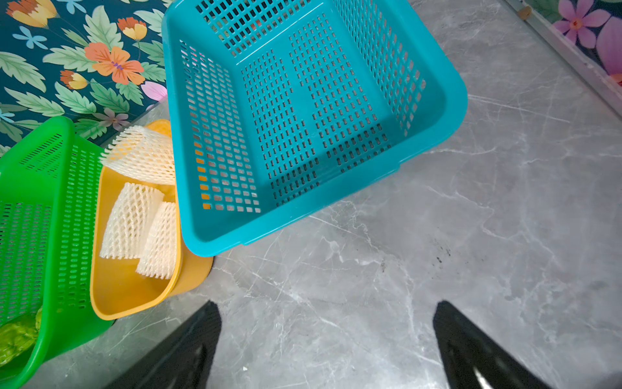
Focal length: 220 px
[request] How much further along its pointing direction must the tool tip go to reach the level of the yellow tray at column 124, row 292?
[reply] 153 millimetres forward.
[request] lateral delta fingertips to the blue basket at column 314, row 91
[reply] From here, 12 millimetres left.
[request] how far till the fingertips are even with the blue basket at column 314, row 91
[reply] Something like 283 millimetres.
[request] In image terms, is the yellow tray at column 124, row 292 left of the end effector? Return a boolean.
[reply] True
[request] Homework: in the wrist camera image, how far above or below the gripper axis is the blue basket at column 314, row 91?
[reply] 65 millimetres up in the tool frame.
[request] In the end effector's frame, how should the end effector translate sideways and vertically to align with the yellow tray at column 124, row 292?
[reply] Shift 284 millimetres left and 175 millimetres down.
